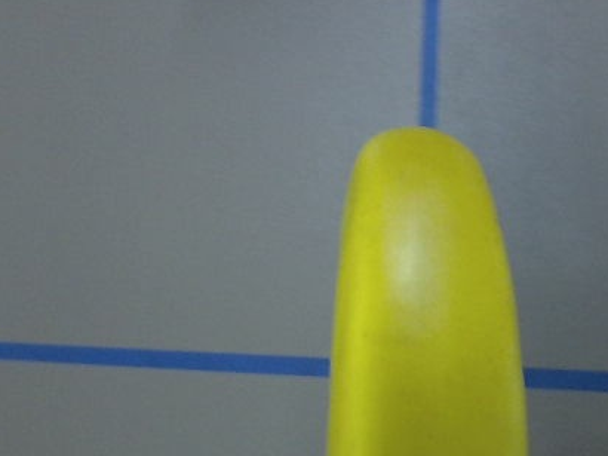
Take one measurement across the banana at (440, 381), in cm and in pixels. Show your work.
True span ≈ 3.8 cm
Opposite edges: (331, 379), (522, 384)
Apparent span = √((522 - 331)² + (384 - 379)²) = 191 px
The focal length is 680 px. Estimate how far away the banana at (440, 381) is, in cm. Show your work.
Distance from the camera = focal length × true span / apparent span = 680 × 3.8 / 191 = 13.5 cm
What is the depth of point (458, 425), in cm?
12.8
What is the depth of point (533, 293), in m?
0.354
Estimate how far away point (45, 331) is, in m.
0.394
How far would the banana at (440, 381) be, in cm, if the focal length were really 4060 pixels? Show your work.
Distance from the camera = focal length × true span / apparent span = 4060 × 3.8 / 191 = 80.8 cm
